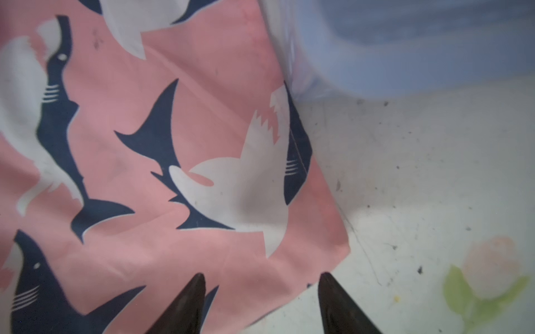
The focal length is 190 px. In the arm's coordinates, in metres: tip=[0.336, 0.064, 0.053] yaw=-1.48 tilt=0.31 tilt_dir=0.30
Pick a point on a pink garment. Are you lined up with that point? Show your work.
Pink garment: pixel (131, 253)
Spot straight below the gripper: (265, 239)
Error right in the image ≈ -0.093 m
Error up in the image ≈ -0.007 m
Image right, in the arm's axes = (cos(yaw), sin(yaw)) = (cos(-1.48), sin(-1.48)) = (0.091, -0.996)
Image up, in the arm's axes = (-sin(yaw), cos(yaw)) = (0.996, 0.091)
Move = error right × image right + error up × image up = -0.093 × (0.091, -0.996) + (-0.007) × (0.996, 0.091) = (-0.015, 0.092) m
Target = tip + move = (0.336, 0.064) + (-0.015, 0.092) = (0.321, 0.156) m
Distance to move = √((-0.015)² + 0.092²) = 0.093 m
Lined up (within 0.02 m)? 0.093 ≥ 0.02, so no
